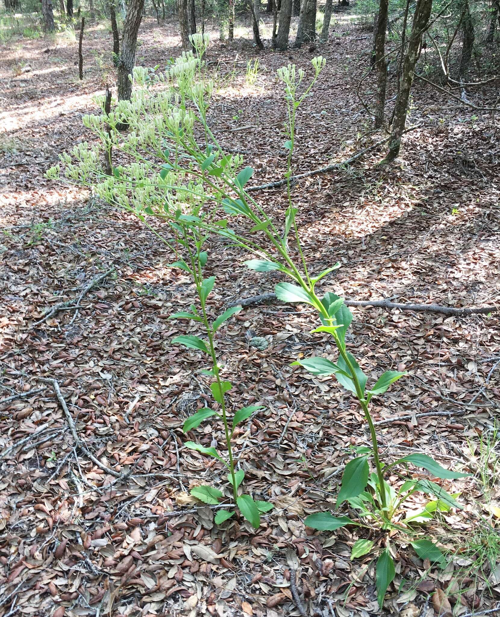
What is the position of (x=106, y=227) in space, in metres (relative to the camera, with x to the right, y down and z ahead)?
(-1.98, -1.11, 5.71)

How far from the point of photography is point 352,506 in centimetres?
230

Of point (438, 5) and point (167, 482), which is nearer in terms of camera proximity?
point (167, 482)

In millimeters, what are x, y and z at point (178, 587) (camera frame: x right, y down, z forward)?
(-374, 1464, 2170)

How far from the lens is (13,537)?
2404 millimetres

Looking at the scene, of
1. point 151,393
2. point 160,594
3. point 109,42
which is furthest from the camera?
point 109,42

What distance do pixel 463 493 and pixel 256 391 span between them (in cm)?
154

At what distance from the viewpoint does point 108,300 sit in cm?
434

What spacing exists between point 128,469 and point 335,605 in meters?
1.49

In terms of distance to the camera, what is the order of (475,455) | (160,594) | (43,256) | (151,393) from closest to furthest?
(160,594) < (475,455) < (151,393) < (43,256)

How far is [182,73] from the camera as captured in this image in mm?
2201

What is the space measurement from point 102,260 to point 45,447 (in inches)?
101

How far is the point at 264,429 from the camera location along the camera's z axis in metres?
3.02

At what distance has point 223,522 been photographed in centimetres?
246

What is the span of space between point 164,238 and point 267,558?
13.3 ft

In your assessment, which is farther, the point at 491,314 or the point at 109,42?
the point at 109,42

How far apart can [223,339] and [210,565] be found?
1.96 m

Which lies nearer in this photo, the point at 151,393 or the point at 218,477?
the point at 218,477

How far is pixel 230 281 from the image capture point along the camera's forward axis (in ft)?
15.2

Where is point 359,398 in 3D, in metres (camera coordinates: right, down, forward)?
(0.54, 0.44, 2.04)

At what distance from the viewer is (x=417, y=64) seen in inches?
388

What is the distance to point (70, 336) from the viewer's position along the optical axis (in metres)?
3.88

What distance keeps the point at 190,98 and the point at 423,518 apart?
8.64ft
